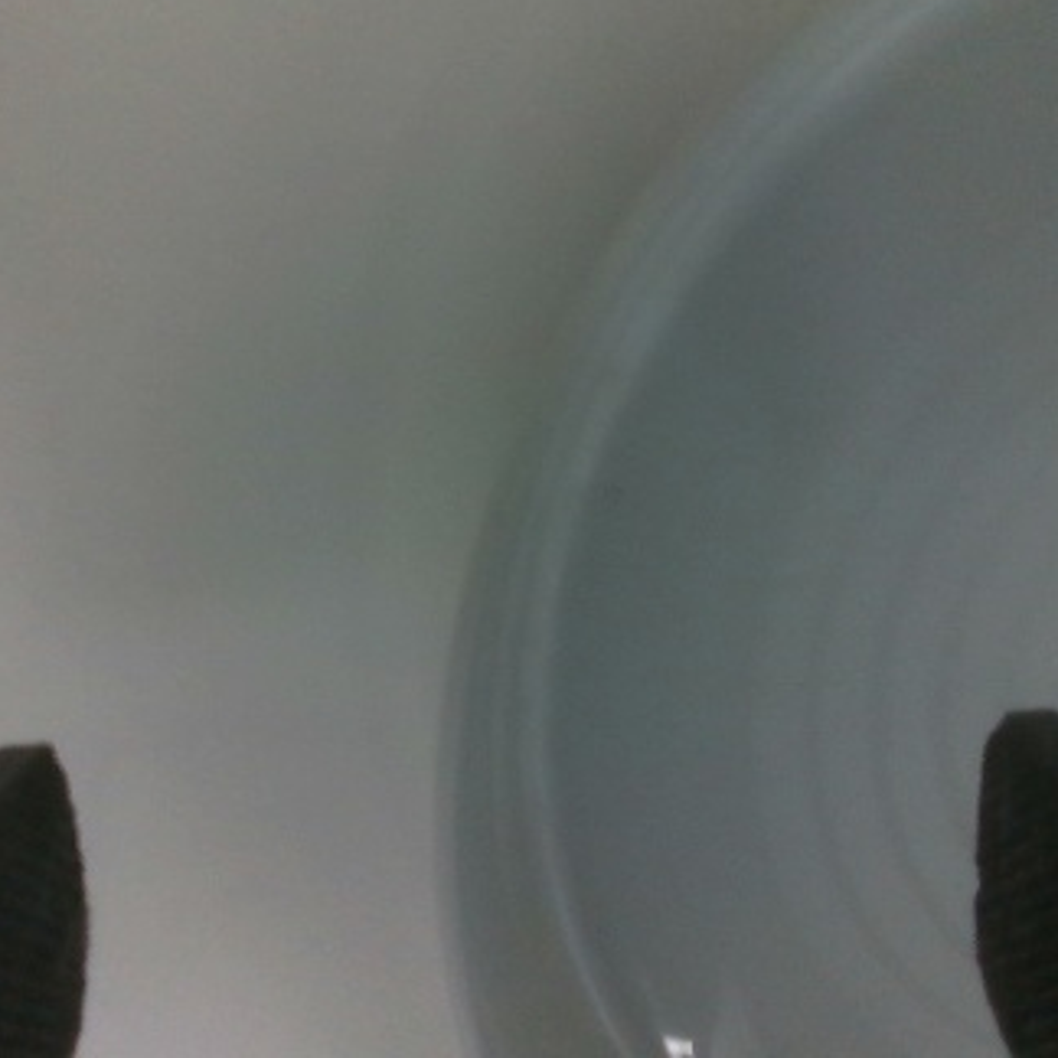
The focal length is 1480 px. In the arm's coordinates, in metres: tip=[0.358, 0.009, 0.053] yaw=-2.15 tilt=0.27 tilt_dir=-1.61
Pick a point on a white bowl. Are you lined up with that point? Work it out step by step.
White bowl: at (1046, 426)
Going straight down, the gripper lands at: (485, 762)
Error right in the picture: about 0.056 m
Error up in the picture: about 0.028 m
Picture right, in the arm's axes = (cos(yaw), sin(yaw)) = (cos(-2.15), sin(-2.15)) = (-0.547, -0.837)
Picture up, in the arm's axes = (-sin(yaw), cos(yaw)) = (0.837, -0.547)
Move = error right * picture right + error up * picture up = 0.056 * (-0.547, -0.837) + 0.028 * (0.837, -0.547) = (-0.007, -0.062) m
New position = tip + move = (0.358, 0.009) + (-0.007, -0.062) = (0.351, -0.053) m
Distance to move = sqrt((-0.007)^2 + (-0.062)^2) = 0.062 m
Lined up (within 0.02 m)? 0.062 >= 0.02, so no
